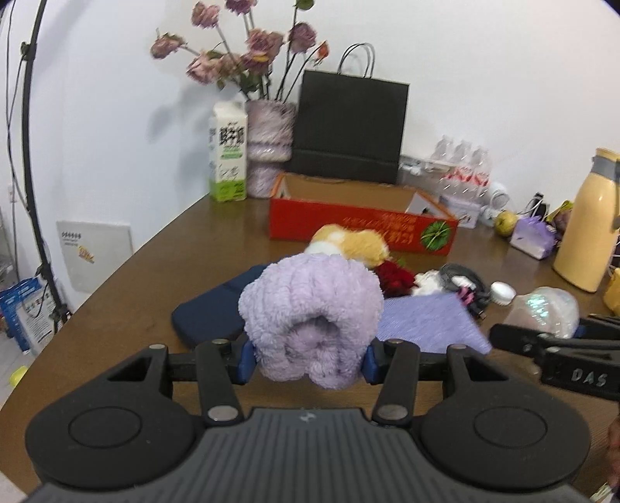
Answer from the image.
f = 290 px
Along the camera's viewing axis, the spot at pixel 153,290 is 311 mm out.
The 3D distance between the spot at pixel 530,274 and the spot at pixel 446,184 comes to 356 mm.
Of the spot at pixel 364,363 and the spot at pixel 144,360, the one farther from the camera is the spot at pixel 364,363.
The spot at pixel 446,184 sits 714 mm from the camera.
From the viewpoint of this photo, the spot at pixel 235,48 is 616 mm away.
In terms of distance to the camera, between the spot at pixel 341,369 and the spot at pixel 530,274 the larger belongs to the spot at pixel 530,274.
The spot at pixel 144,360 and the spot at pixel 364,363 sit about 87 mm from each other.
